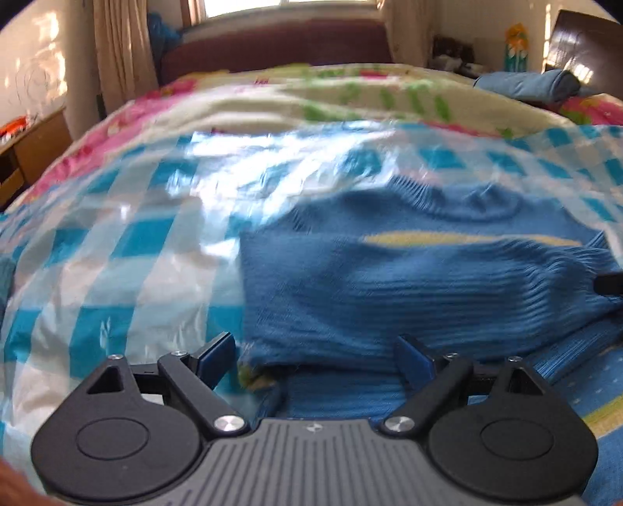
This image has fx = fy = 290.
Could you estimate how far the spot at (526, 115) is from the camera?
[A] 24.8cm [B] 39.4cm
B
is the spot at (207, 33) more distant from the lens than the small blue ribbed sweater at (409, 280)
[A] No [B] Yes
B
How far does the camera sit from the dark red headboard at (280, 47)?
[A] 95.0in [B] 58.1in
B
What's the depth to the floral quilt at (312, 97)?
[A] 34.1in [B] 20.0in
B
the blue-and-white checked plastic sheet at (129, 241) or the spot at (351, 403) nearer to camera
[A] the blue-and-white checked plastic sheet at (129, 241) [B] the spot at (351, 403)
B
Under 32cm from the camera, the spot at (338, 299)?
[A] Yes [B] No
A
